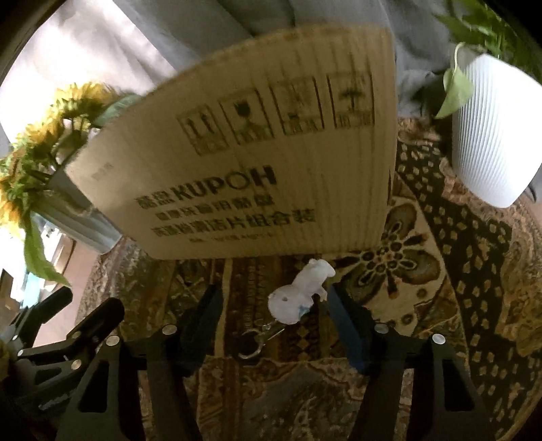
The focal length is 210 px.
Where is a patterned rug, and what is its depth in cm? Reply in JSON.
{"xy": [430, 264], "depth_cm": 13.0}
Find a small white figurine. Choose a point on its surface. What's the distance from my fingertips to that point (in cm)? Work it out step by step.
Where the fingertips would meet: at (276, 290), depth ≈ 12.9 cm
Small white figurine: at (288, 302), depth ≈ 12.9 cm
Forward = object depth - fingertip depth = 12.9 - 12.9 = 0.0 cm
Right of the fingertips ≈ 0.8 cm
Down from the fingertips ≈ 0.8 cm
Total distance = sqrt(forward^2 + right^2 + down^2) = sqrt(0.0^2 + 0.8^2 + 0.8^2) = 1.1 cm
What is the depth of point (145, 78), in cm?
20.3
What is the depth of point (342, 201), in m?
0.110
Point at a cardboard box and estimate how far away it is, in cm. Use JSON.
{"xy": [266, 149], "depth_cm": 8.7}
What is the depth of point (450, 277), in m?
0.117
